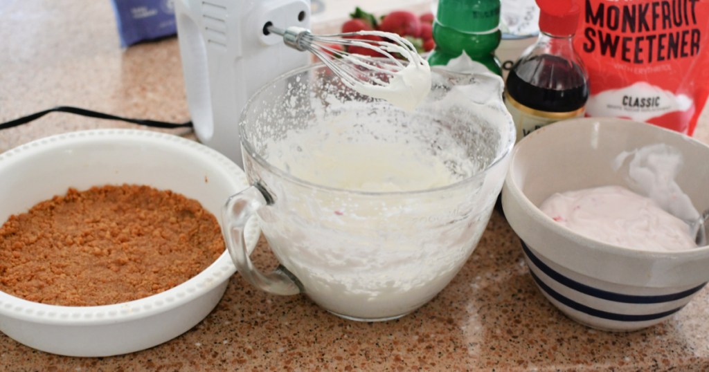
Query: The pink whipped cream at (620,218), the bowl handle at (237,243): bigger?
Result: the pink whipped cream
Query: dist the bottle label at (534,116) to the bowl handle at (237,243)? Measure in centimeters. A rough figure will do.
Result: approximately 30cm
